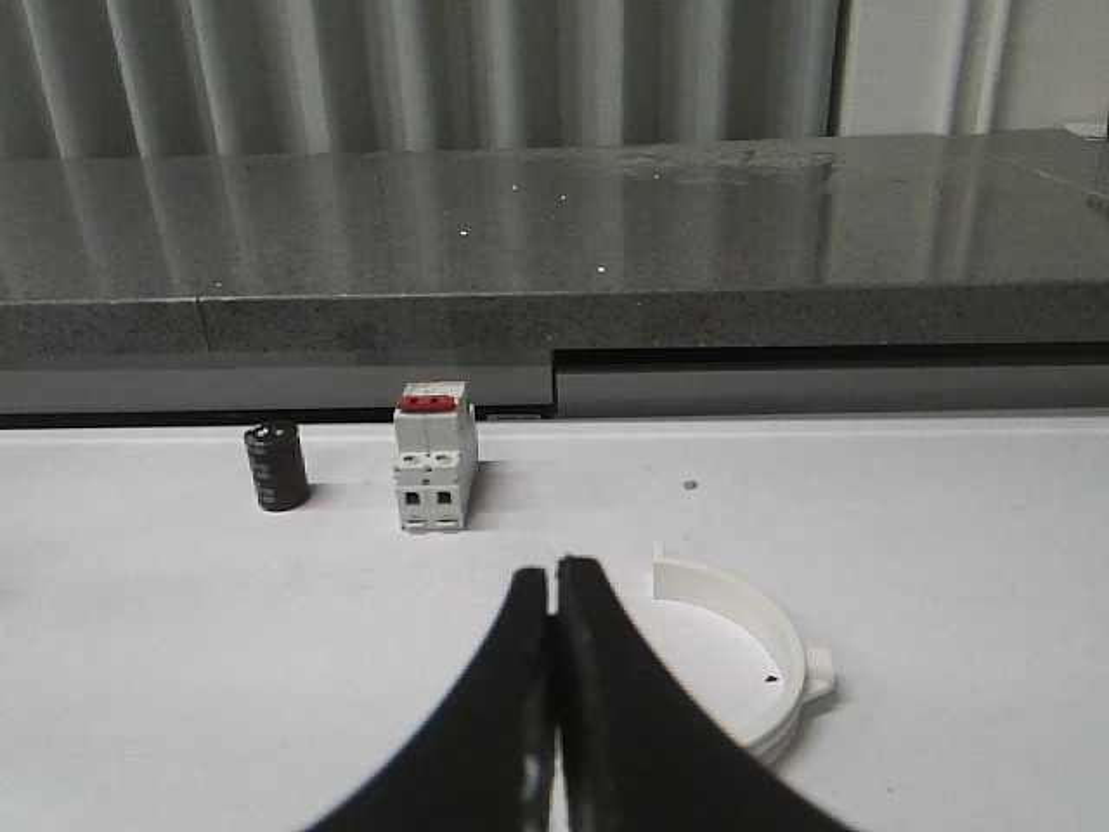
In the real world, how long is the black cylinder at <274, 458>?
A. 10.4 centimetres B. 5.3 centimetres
B
